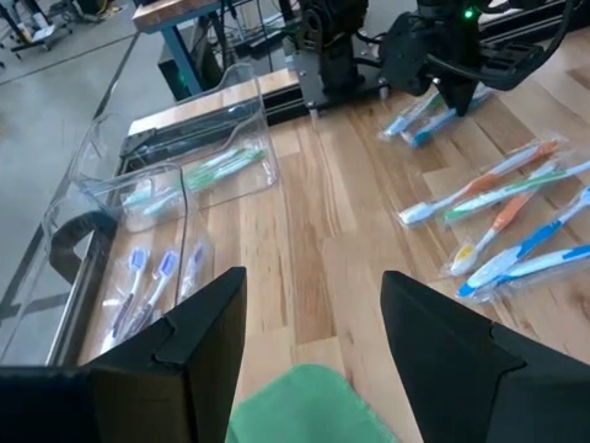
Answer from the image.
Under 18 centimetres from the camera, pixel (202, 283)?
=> no
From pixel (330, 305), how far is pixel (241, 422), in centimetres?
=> Estimated: 12.8 centimetres.
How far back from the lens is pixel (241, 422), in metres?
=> It's roughly 0.316 metres from the lens.
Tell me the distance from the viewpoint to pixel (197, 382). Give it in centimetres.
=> 6.1 centimetres or so.
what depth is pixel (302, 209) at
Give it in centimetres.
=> I'd say 47.9 centimetres.
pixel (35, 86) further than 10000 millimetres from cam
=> no
